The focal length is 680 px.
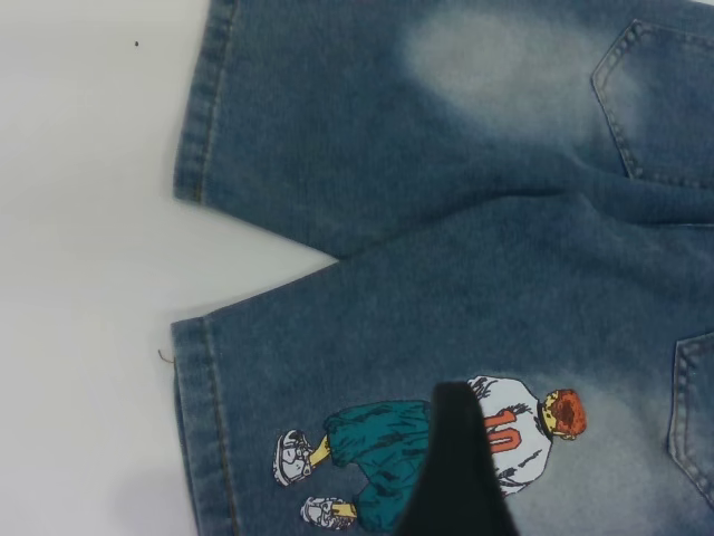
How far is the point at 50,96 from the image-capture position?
0.369 metres

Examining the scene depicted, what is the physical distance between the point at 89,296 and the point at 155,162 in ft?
0.266

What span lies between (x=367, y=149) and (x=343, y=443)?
168mm

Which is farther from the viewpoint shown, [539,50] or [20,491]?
[539,50]

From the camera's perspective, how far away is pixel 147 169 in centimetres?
36.6

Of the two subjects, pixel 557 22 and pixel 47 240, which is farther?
pixel 557 22

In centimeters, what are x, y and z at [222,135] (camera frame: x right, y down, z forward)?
(-7.8, -7.8, 38.1)

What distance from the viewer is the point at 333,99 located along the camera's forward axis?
0.400 m

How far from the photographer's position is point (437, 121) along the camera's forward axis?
16.05 inches

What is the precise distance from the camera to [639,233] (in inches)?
15.65

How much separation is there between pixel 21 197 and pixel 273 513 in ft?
0.655

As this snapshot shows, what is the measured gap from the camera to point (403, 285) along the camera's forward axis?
14.57 inches

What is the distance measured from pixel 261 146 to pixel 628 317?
0.745 feet

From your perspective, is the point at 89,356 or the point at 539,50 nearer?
the point at 89,356

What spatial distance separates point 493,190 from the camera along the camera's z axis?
1.294 ft

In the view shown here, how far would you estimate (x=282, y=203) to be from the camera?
1.226 feet

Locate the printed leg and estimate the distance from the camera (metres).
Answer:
(379,438), 0.338 metres

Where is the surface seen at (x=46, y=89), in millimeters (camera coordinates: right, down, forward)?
(-170, -100, 370)
